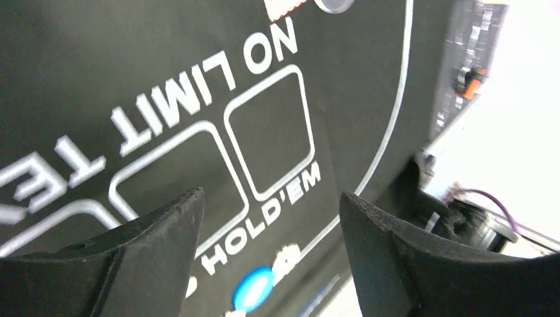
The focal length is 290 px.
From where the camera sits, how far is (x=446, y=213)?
0.423 metres

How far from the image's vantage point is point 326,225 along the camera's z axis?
0.345 metres

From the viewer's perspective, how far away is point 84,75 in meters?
0.125

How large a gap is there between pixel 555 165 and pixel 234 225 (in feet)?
2.192

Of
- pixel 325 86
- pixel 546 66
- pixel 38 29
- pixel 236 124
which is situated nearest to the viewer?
pixel 38 29

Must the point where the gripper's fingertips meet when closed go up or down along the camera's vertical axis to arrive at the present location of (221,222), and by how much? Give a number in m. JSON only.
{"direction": "down", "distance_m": 0.030}

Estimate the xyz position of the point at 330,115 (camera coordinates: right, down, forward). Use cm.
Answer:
(5.0, -4.2, 25.9)

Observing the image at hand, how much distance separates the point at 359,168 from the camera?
34.1 centimetres

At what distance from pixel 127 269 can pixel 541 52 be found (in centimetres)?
66.6

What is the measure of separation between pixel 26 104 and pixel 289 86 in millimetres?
150

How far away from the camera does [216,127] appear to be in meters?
0.182

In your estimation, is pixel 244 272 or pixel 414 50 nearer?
pixel 244 272

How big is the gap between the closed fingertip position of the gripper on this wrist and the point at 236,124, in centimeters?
6.4

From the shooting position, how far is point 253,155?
21.4 centimetres

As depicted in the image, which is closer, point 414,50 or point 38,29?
point 38,29

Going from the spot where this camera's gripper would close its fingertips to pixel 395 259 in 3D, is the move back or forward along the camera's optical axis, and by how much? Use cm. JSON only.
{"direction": "back", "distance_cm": 6.7}

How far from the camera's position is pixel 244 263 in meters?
0.264

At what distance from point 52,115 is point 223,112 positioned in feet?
0.287

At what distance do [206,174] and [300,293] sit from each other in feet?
0.861

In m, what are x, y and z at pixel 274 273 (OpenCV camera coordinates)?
(0.000, 0.120, 0.305)

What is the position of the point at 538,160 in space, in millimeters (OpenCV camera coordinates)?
(534, -2, 570)

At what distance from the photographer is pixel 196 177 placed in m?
0.188

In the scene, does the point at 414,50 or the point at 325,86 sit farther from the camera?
the point at 414,50

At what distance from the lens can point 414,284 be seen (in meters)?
0.072

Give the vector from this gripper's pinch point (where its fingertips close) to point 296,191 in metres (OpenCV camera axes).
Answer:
(0.023, 0.011, 0.122)

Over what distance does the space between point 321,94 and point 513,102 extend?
0.530 metres

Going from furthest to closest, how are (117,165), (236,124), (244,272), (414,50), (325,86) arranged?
(414,50) > (244,272) > (325,86) > (236,124) > (117,165)
